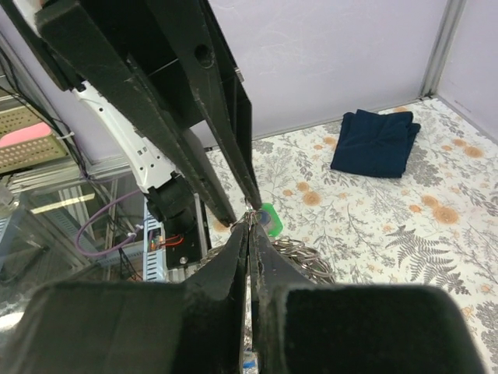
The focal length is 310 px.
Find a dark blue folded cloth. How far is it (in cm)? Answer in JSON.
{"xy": [376, 141], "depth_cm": 71.8}
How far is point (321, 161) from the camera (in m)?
0.744
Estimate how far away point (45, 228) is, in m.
0.717
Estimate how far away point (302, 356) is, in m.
0.030
